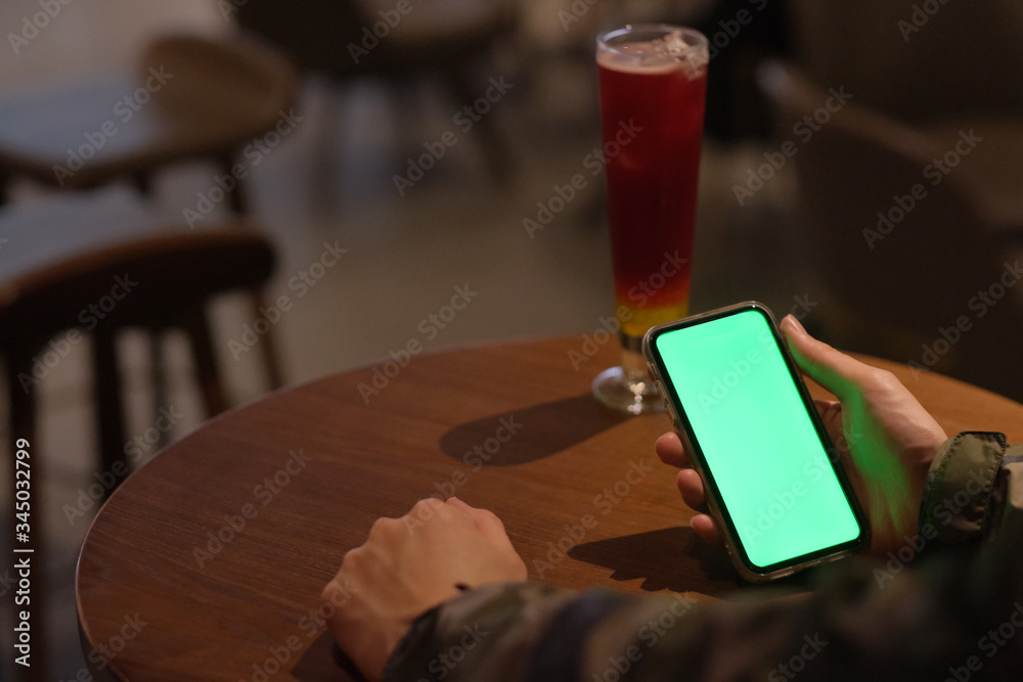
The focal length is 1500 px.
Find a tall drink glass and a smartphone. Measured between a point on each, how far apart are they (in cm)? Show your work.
Tall drink glass: pixel (649, 187), depth: about 86.4 cm
Smartphone: pixel (756, 442), depth: about 77.0 cm
Gap across the image: about 14.8 cm
Depth gap = 86.4 - 77.0 = 9.4 cm
Straight-line distance = sqrt(gap across the image^2 + depth gap^2) = sqrt(14.8^2 + 9.4^2) = 17.5 cm
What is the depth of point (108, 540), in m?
0.780
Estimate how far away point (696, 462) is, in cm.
75.8
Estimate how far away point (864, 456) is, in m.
0.781
